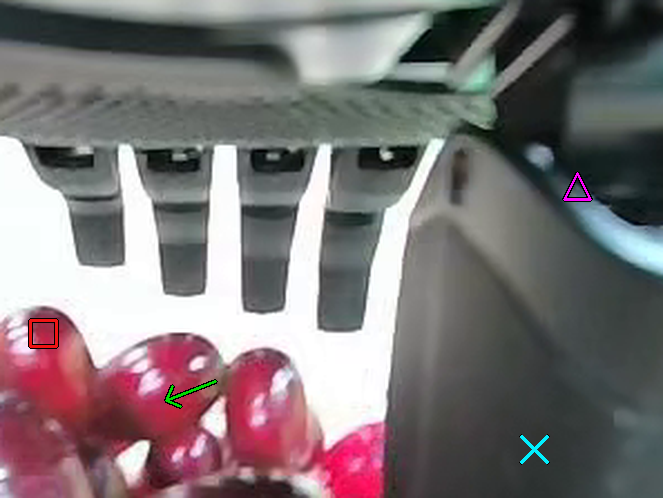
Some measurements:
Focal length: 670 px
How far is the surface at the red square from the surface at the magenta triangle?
That's roughly 8.6 cm.
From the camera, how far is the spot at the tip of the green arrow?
About 11.2 cm from the camera.
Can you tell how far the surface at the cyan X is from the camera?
Approximately 5.6 cm.
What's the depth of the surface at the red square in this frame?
It's 10.8 cm away.
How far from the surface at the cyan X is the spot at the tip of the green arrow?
About 7.2 cm apart.
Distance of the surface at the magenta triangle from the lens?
Maybe 5.8 cm.
